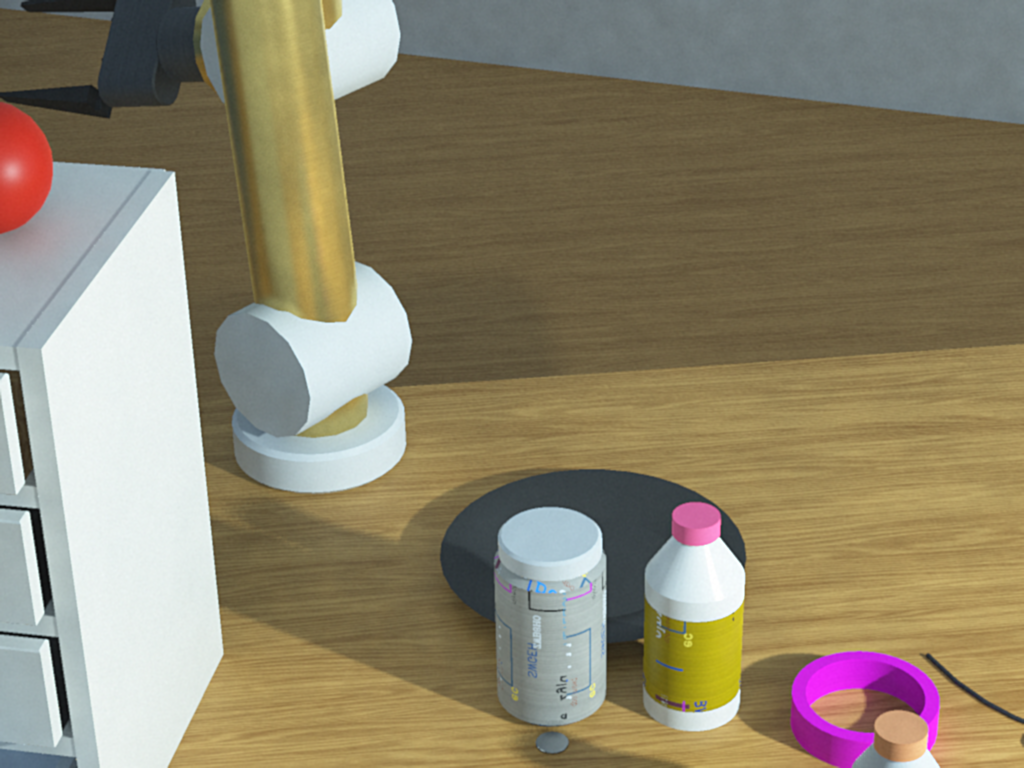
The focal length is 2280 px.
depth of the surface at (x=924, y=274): 13.1ft
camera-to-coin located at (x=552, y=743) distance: 4.8ft
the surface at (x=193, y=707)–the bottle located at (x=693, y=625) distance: 1.1ft
